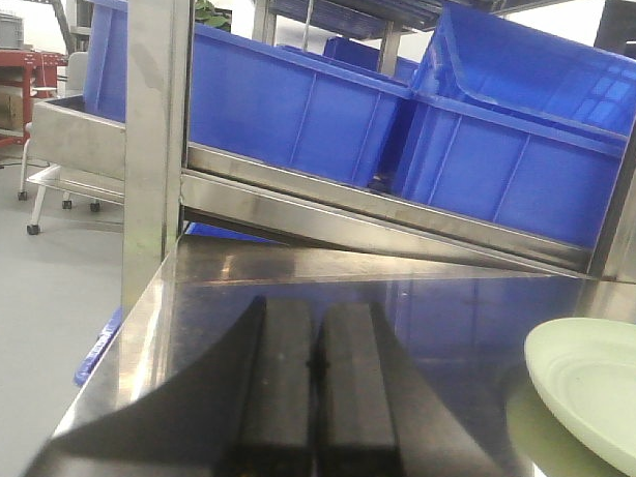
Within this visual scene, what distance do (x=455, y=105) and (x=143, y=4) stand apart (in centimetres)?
39.6

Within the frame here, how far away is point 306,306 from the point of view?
4.35 inches

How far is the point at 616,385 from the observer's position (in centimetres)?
42.6

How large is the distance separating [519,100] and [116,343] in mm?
891

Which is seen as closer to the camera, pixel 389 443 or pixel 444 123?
pixel 389 443

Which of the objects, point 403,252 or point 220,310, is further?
point 403,252

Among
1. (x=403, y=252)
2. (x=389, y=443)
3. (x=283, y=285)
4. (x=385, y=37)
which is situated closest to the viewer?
(x=389, y=443)

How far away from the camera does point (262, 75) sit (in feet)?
2.368

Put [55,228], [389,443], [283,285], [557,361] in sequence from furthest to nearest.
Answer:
[55,228] → [283,285] → [557,361] → [389,443]

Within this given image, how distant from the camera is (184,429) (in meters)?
0.068

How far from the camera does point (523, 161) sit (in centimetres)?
71.0

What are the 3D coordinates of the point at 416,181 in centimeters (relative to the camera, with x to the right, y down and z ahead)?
(13.9, -8.0, 71.6)

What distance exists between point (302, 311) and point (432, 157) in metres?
0.629

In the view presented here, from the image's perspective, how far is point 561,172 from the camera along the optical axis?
720 millimetres

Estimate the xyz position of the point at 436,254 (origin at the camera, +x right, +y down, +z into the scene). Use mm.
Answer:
(157, 20, 681)

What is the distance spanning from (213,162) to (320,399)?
1.966 feet

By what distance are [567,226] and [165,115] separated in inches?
22.62

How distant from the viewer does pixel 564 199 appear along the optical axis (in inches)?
28.95

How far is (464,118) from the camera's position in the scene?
2.231 ft

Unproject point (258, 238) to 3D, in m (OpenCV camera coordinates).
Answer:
(-0.075, 0.000, 0.645)

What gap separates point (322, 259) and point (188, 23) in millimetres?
305

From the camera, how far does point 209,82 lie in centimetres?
71.9
